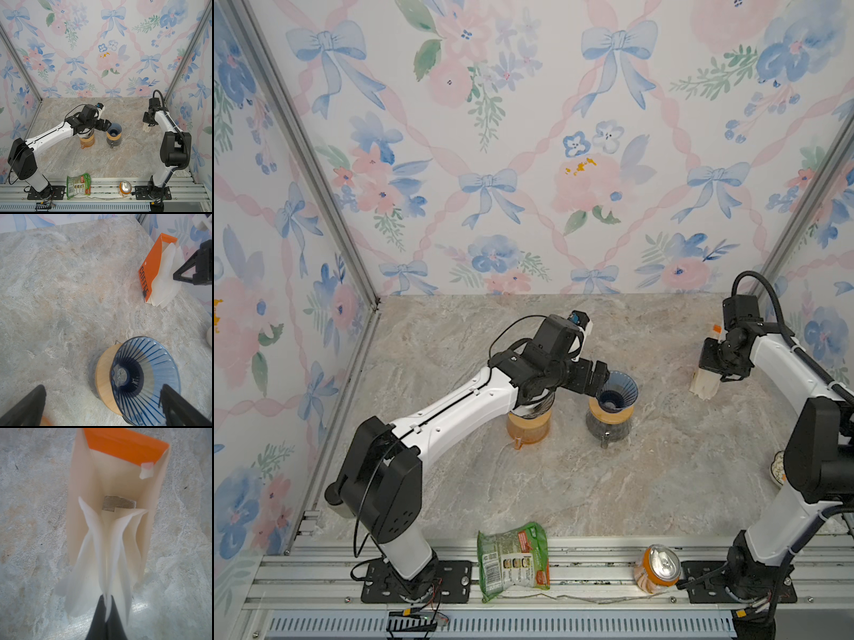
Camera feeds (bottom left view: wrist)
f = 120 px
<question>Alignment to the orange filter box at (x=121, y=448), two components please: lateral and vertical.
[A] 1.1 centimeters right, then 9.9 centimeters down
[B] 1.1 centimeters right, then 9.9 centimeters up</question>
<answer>B</answer>
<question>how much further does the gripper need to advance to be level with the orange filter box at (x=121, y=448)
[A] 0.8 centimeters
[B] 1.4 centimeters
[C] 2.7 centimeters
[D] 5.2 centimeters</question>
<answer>C</answer>
